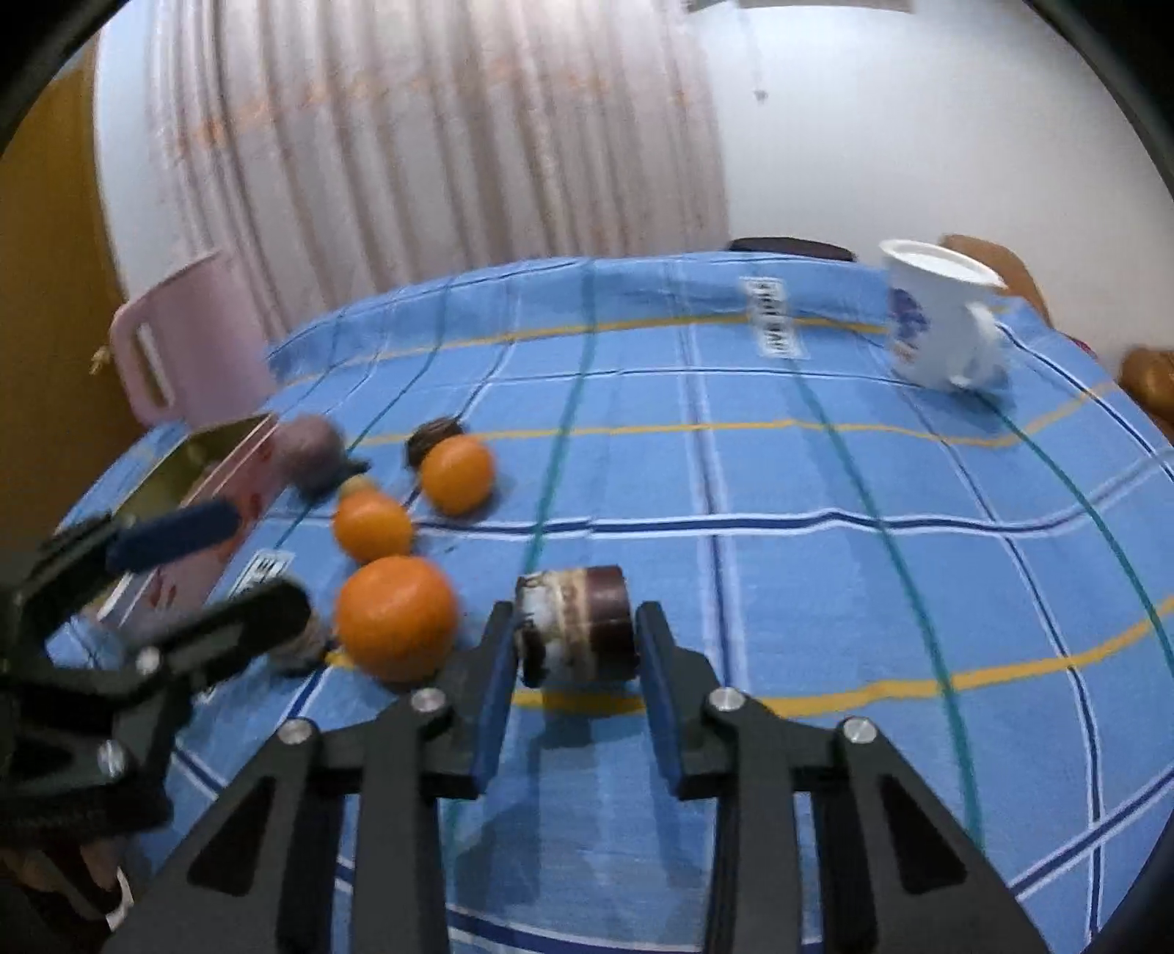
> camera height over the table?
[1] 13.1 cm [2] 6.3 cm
[1]
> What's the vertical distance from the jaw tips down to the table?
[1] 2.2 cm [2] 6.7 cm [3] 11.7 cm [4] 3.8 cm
[1]
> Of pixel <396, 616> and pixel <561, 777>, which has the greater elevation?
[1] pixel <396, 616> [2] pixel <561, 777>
[1]
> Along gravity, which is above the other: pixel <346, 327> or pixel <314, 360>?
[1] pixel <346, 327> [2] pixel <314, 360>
[1]
